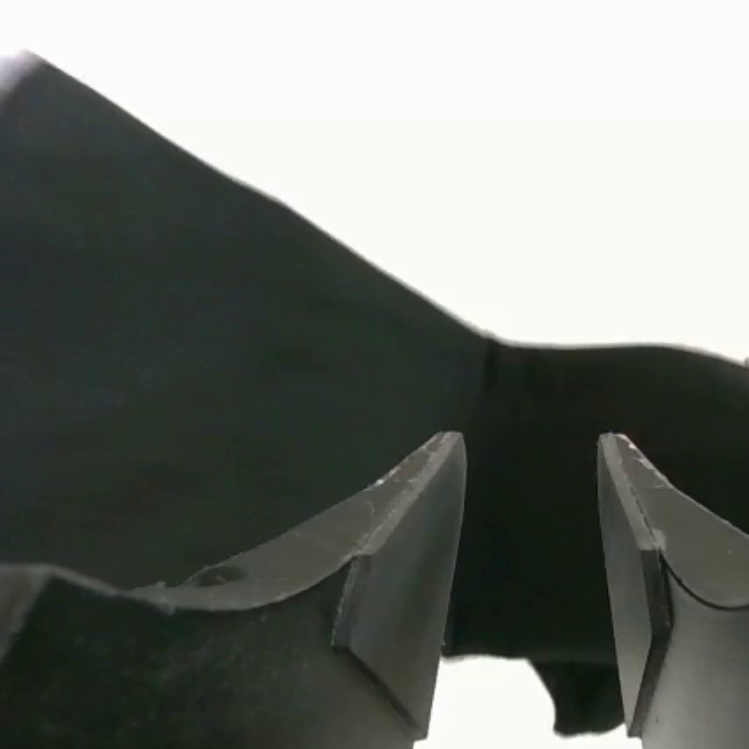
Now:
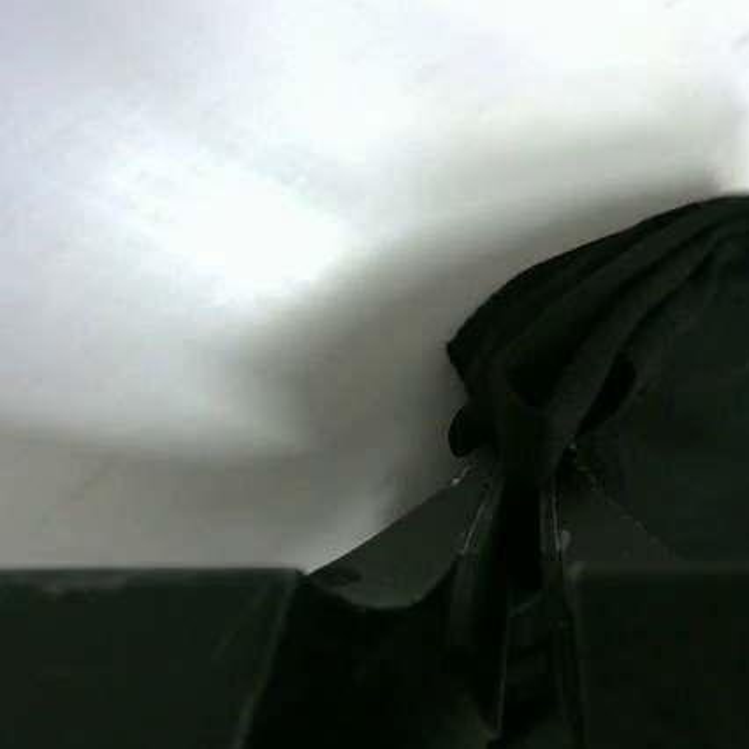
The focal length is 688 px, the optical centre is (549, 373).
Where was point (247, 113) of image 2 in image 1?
out of view
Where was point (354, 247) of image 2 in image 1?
out of view
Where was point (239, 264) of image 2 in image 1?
out of view
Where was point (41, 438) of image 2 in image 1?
out of view
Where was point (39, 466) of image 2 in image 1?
out of view
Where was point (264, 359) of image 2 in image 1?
out of view
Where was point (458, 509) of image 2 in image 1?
on the gripper
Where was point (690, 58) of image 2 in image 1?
out of view
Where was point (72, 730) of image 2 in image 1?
on the gripper
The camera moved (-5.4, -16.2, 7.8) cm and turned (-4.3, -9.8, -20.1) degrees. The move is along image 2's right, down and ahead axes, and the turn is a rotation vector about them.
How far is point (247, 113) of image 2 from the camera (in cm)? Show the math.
Match in image 1: out of view, so can't triangulate
Estimated depth: about 11.4 cm
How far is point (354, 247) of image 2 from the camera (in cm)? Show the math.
Match in image 1: out of view, so can't triangulate
Estimated depth: about 13.3 cm
